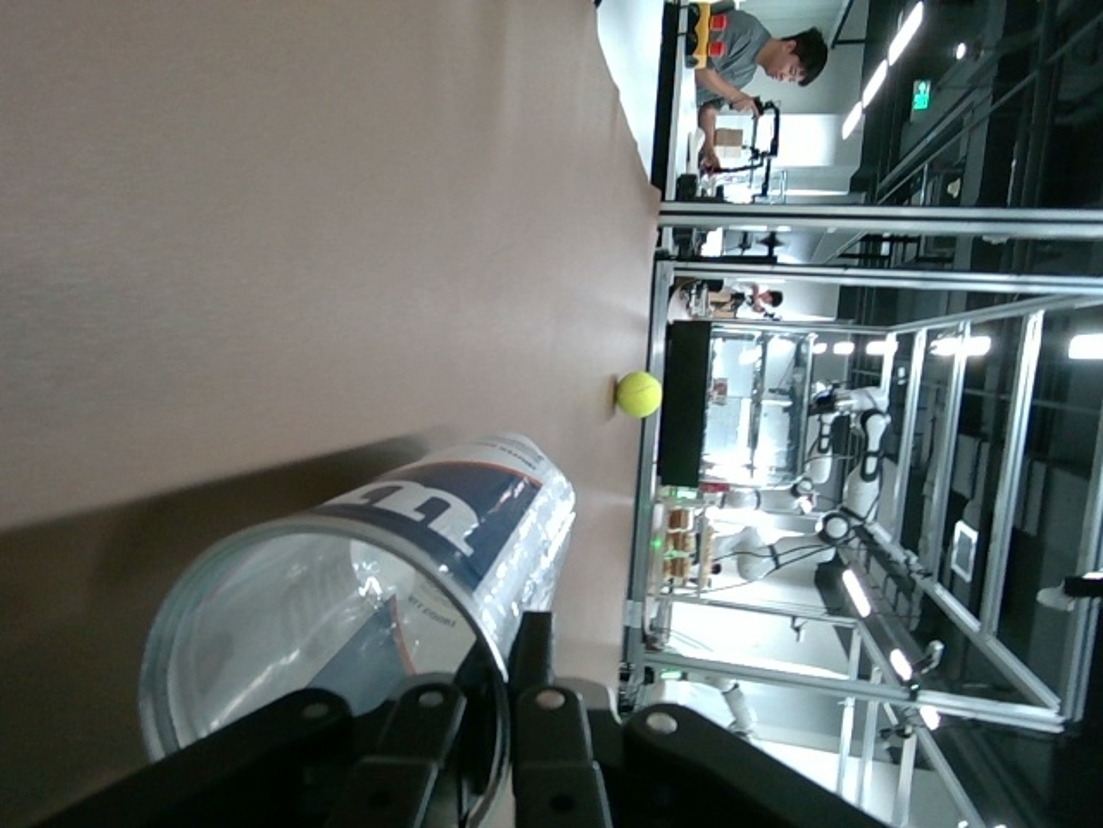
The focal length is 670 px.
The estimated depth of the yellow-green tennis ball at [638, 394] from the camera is 97.1 cm.
